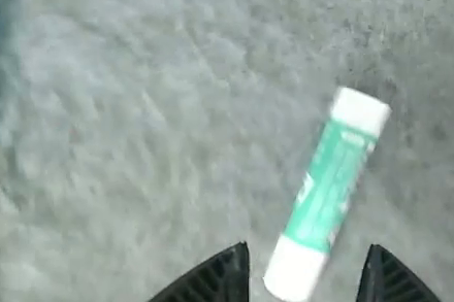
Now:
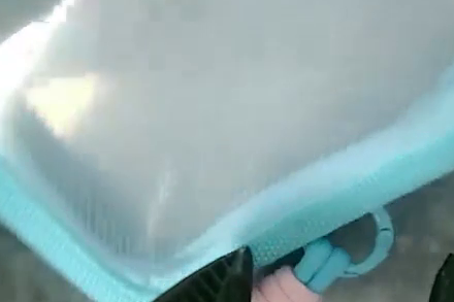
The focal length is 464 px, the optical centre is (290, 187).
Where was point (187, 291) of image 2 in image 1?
on the gripper
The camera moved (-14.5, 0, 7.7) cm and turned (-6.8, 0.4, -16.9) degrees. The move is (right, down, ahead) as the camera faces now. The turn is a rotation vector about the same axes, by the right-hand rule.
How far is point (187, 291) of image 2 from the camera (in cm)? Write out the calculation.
Match in image 1: it moves with the camera, so can't triangulate
Depth by eye ≈ 10.8 cm
